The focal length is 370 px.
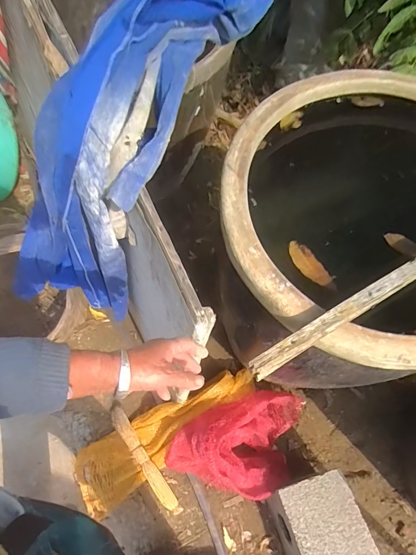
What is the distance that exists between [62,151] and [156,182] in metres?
0.714

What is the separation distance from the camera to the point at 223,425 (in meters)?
0.956

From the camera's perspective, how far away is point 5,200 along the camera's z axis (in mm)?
1585

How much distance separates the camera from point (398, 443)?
47.15 inches

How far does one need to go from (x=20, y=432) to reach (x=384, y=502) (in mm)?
1247

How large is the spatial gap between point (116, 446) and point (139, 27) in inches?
40.78

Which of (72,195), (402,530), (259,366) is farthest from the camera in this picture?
(402,530)

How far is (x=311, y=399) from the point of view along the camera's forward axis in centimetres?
125.2

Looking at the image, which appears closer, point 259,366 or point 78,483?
point 259,366

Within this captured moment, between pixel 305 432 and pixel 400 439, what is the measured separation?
0.333 metres

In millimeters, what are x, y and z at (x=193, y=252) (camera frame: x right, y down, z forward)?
(-65, -81, 1643)

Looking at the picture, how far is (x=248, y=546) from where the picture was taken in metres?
1.000

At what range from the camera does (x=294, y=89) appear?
83.9cm

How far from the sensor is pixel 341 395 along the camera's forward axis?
127.3 cm

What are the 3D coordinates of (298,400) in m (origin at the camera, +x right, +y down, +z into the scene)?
(0.305, 0.426, 1.181)

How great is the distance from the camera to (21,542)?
30.9 centimetres

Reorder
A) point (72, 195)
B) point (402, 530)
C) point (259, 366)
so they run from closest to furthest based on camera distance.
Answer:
1. point (259, 366)
2. point (72, 195)
3. point (402, 530)

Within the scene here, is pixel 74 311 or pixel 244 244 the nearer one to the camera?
pixel 244 244

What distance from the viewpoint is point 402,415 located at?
4.053 ft

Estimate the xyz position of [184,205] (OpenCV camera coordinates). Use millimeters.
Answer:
(-98, -258, 1550)

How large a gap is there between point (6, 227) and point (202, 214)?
72.8cm

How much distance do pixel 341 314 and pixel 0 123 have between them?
1354 mm

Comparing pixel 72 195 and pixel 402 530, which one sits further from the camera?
pixel 402 530
